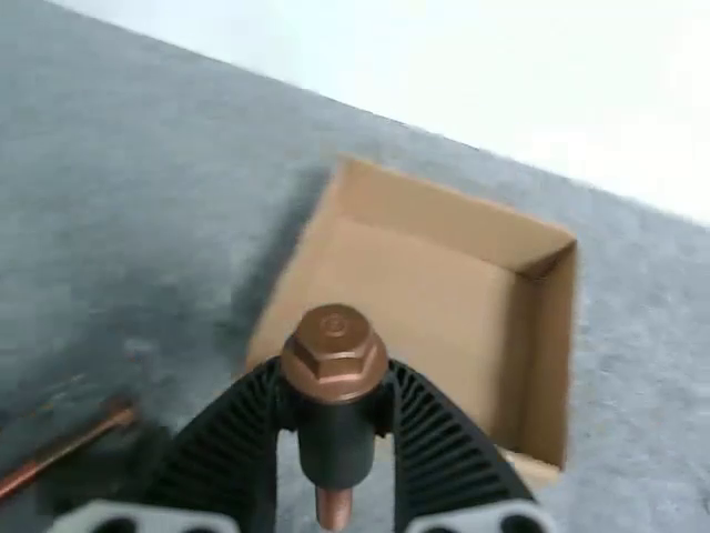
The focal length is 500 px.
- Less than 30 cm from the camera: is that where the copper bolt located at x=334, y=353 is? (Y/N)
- Y
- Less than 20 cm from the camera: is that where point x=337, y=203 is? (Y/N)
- N
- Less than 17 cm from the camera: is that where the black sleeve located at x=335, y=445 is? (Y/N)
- Y
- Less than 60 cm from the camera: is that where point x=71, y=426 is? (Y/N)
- Y
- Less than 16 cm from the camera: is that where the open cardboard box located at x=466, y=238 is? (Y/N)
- N
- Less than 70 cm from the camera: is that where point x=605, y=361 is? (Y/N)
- Y
